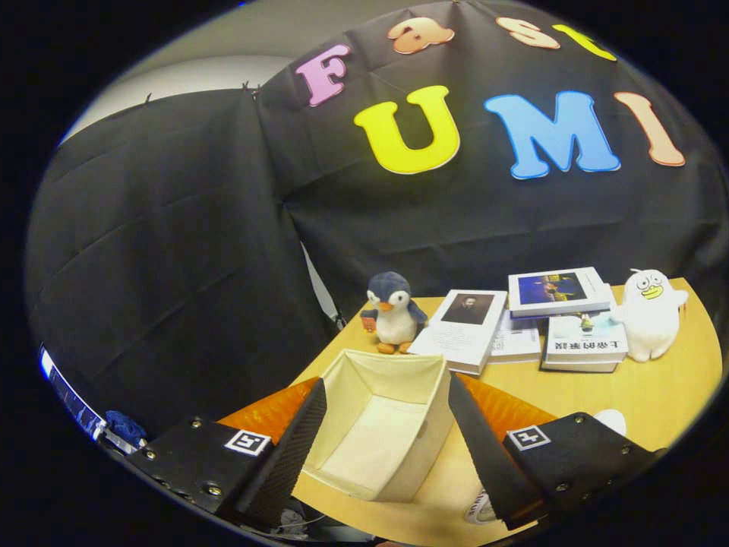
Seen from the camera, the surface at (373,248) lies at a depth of 37.9 in.
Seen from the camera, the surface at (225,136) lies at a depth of 29.4 in.
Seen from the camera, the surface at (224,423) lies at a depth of 3.1 in.
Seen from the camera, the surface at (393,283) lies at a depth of 21.8 in.
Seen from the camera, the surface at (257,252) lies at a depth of 36.4 in.
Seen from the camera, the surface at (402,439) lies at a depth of 13.8 in.
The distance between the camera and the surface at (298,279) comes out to 43.1 in.
